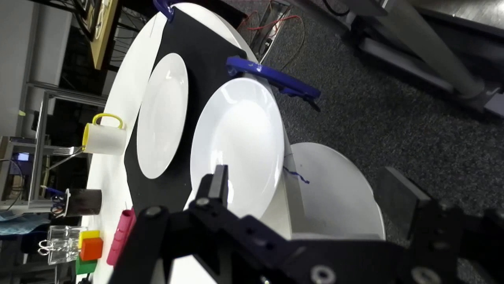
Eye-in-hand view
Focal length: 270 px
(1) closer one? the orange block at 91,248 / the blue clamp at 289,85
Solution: It's the blue clamp.
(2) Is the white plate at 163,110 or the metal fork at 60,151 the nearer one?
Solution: Going with the white plate.
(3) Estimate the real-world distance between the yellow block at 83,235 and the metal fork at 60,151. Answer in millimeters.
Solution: Close to 284 mm.
